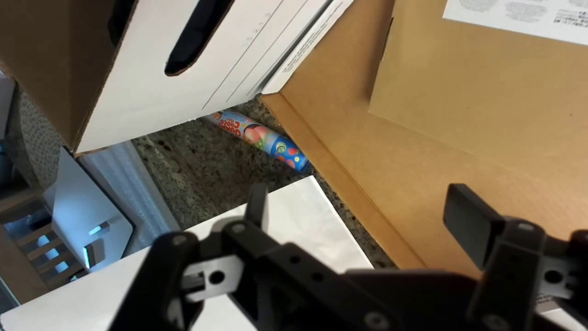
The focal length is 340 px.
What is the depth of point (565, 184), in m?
0.31
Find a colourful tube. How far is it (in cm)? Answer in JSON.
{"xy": [262, 140], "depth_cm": 48.6}
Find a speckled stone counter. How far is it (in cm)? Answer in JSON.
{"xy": [192, 174], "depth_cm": 50.1}
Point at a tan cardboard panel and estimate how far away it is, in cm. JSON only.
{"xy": [487, 87], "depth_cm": 30.5}
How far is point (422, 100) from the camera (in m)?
0.35
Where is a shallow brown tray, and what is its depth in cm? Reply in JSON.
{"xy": [390, 161], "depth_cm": 42.7}
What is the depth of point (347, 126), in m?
0.44
